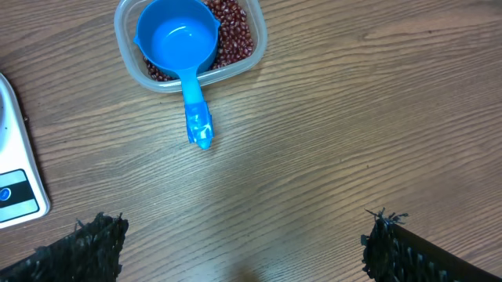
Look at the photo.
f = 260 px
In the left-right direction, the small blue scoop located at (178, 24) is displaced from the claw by 90mm to the left.
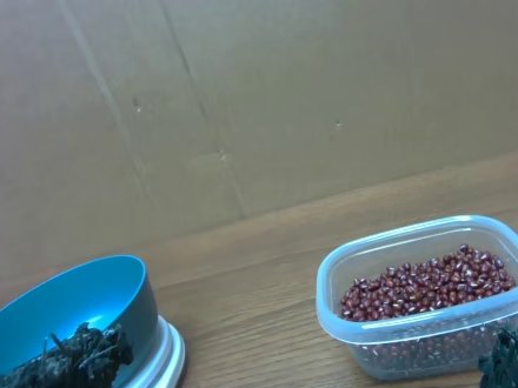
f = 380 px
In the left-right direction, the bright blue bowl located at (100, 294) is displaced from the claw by 224mm to the left.
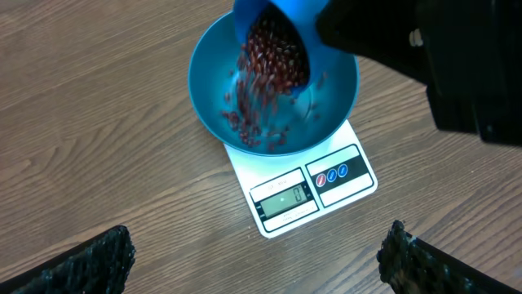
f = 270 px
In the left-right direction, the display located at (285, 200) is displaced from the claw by 29mm to the right.
